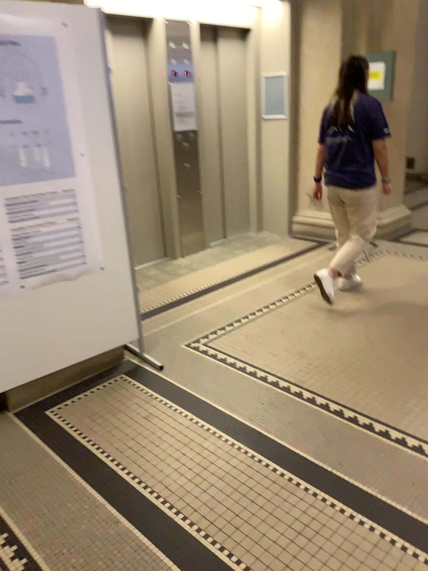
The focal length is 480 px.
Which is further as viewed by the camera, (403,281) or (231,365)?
(403,281)

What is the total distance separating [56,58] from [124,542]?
2093 millimetres

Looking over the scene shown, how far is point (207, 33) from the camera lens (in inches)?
180

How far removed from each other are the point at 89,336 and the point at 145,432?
0.70 m

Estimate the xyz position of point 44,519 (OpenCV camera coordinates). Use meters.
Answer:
(-0.65, 0.92, 1.83)

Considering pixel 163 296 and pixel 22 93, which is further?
pixel 163 296

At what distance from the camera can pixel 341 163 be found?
3.33m

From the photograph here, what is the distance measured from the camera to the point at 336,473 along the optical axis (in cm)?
198

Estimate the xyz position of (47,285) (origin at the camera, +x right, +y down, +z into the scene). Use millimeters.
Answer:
(-864, 33, 2471)

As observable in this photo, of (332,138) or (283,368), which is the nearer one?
(283,368)

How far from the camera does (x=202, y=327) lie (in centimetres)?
337

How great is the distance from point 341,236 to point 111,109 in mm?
2048

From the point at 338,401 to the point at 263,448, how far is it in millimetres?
541

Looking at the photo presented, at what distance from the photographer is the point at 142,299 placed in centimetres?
394

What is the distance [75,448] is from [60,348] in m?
0.61

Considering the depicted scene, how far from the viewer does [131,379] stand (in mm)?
2766

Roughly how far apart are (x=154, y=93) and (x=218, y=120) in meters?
0.83

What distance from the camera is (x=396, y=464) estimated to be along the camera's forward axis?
2.00m

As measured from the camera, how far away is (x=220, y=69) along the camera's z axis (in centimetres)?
482

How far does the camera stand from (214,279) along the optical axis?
14.3 feet

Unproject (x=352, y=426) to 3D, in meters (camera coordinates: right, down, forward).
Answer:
(0.66, 0.70, 2.27)

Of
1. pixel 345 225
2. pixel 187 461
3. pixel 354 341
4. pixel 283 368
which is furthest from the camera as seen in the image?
pixel 345 225

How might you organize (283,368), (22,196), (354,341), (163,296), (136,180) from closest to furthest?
(22,196)
(283,368)
(354,341)
(163,296)
(136,180)
